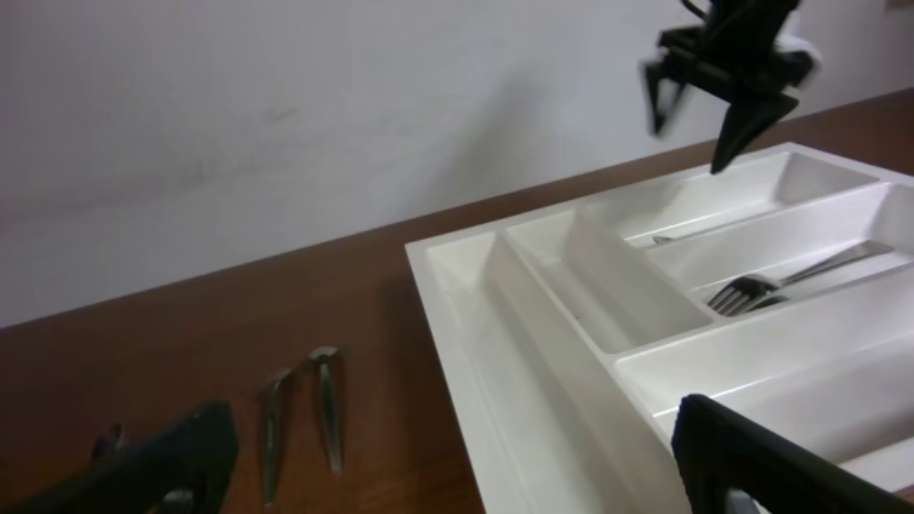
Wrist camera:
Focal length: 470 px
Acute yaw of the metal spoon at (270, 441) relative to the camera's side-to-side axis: 77°
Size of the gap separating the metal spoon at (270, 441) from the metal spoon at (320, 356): 2 cm
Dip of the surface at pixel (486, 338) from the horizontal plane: 1°
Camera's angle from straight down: 61°
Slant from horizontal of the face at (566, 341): 77°
